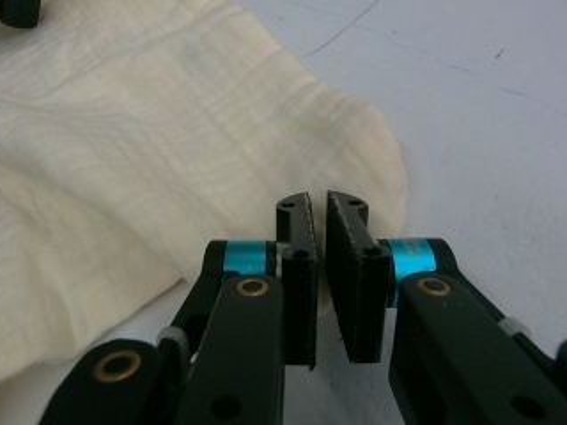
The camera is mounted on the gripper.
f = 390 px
1. In terms of depth, which comes first from the camera: the spot at pixel x=69, y=309 or the cloth at x=80, y=177?
The spot at pixel x=69, y=309.
2. In terms of depth, which comes first from the camera: the spot at pixel x=172, y=220 or the spot at pixel x=160, y=64?
The spot at pixel x=172, y=220.
3. In terms of depth, which comes first from the camera: the spot at pixel x=103, y=305 or the spot at pixel x=305, y=261?
The spot at pixel x=305, y=261.
4. In terms of depth, which comes first from the camera: the spot at pixel x=82, y=123 or the spot at pixel x=36, y=43?
The spot at pixel x=82, y=123.
